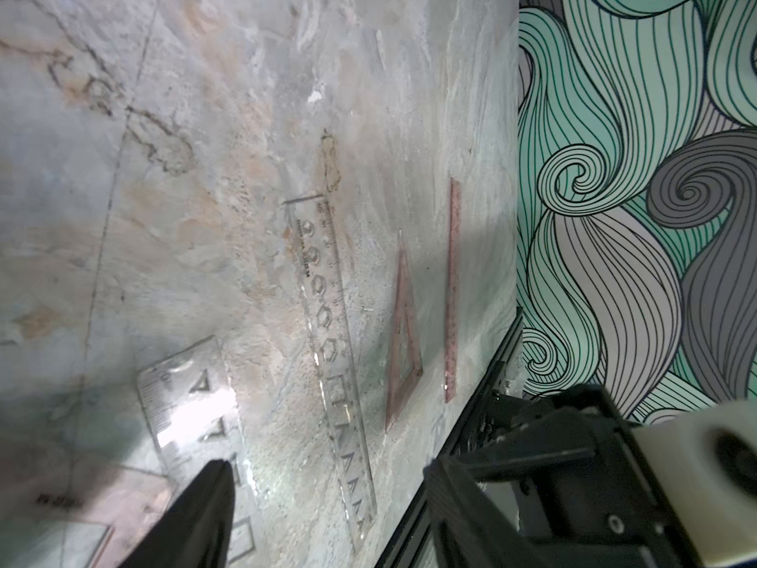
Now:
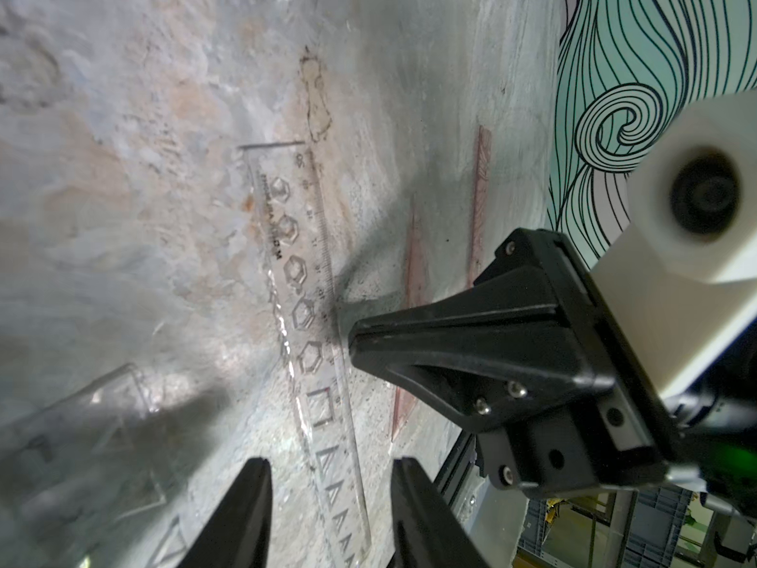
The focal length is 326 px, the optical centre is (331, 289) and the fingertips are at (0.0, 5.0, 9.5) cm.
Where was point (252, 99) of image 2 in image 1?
[291, 165]
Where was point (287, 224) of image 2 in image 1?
[313, 252]
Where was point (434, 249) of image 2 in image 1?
[417, 275]
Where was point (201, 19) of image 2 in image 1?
[265, 117]
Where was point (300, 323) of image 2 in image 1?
[321, 324]
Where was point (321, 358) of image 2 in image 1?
[336, 351]
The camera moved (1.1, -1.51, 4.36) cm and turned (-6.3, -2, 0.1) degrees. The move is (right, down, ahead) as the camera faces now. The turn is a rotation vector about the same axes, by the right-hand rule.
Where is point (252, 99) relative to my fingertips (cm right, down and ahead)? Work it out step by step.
In image 1: (291, 165)
Lens distortion: small
Corrected for the turn = (291, 165) rotated by (6.3, 2, -0.1) degrees = (301, 123)
Parallax in x = 301 - 252 = 49 px
Pixels from centre = 301 - 331 = -30 px
Depth = (focal length * move right - pixels from centre * move ahead) / parallax = (326 * 1.1 - (-30) * 4.36) / 49 = (358.6 - (-130.8)) / 49 = 489.4 / 49 = 10.0 cm
Right of the camera ≈ -2.4 cm
Down from the camera ≈ -5.5 cm
Offset = (right, down, depth) - fingertips = (-2.4, -5.5, 10.0) - (0.0, 5.0, 9.5) = (-2.4, -10.5, 0.5) cm
Between the fingers? no
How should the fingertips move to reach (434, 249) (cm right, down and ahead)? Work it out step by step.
In image 1: (417, 275)
Lens distortion: small, but non-square pixels can throw off triangulation
Depth by eye ≈ 21.3 cm
Right of the camera ≈ 6.7 cm
Down from the camera ≈ -2.4 cm
Offset = (right, down, depth) - fingertips = (6.7, -2.4, 21.3) - (0.0, 5.0, 9.5) = (6.7, -7.4, 11.8) cm
Between the fingers? no
